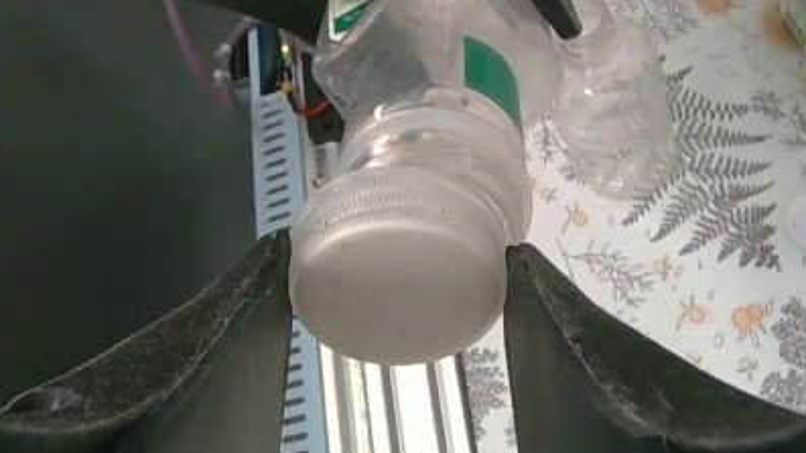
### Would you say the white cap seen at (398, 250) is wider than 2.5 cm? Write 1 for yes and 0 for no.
1

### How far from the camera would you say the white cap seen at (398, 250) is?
13.2 cm, roughly.

